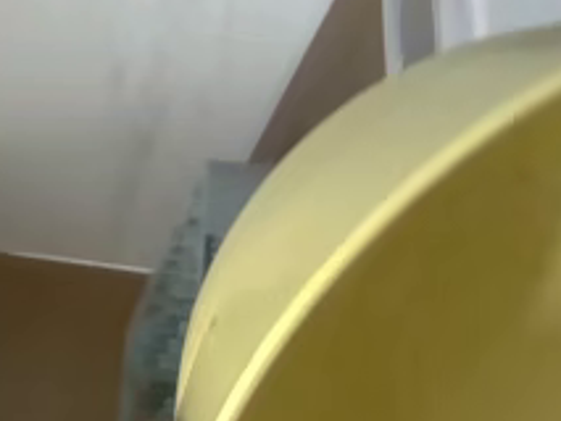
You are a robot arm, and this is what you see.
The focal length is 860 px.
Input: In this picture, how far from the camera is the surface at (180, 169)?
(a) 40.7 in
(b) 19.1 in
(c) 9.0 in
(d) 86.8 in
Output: (a)
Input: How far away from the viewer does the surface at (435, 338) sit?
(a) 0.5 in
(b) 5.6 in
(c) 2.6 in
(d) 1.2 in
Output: (b)
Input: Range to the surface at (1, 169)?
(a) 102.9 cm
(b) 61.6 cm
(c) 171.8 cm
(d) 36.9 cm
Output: (a)
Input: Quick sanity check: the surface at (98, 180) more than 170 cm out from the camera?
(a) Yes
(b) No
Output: (b)
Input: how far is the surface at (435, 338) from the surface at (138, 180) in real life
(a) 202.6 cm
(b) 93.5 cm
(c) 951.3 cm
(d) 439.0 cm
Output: (b)
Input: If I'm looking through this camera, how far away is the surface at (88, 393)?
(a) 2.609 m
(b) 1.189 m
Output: (b)
